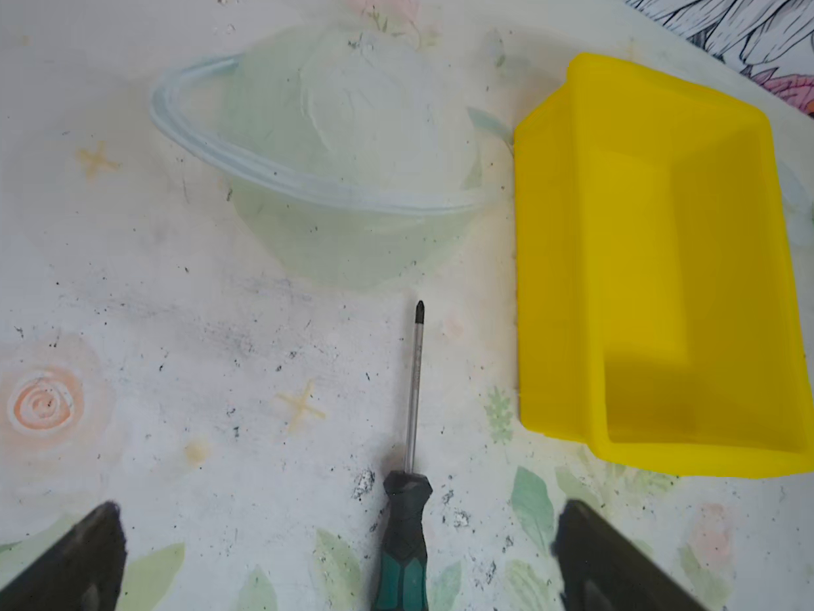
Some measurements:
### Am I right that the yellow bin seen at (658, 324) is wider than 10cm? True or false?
True.

